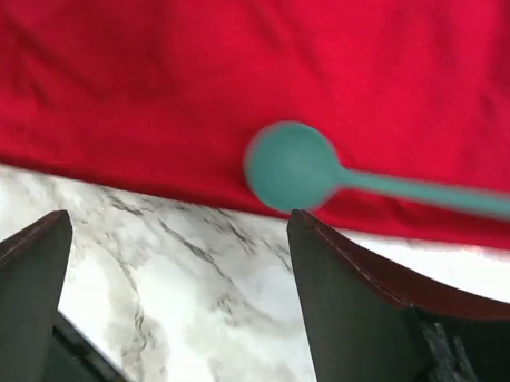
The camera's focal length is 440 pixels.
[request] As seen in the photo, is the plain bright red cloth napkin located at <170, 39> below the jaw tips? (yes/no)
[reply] No
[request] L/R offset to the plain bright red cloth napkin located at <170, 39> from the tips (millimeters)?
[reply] Left: 5 millimeters
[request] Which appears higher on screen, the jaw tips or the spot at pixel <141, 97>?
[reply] The spot at pixel <141, 97>
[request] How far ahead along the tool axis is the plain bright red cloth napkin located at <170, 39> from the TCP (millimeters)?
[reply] 105 millimeters
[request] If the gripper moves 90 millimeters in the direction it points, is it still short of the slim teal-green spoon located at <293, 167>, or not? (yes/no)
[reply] No
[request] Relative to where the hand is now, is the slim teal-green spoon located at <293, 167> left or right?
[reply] Right
